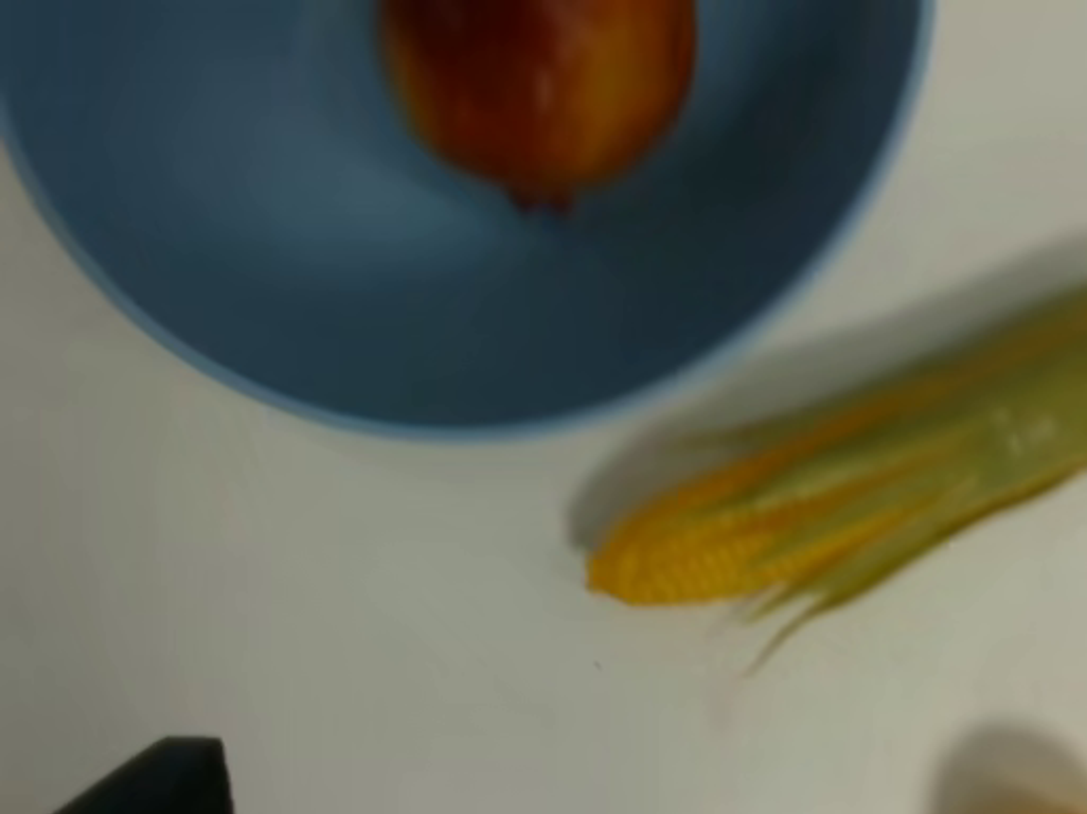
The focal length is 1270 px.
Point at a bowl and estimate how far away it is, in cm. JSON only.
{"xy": [219, 153], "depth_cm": 32.8}
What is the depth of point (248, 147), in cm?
33.5
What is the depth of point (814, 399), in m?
0.366
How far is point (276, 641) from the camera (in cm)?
36.7
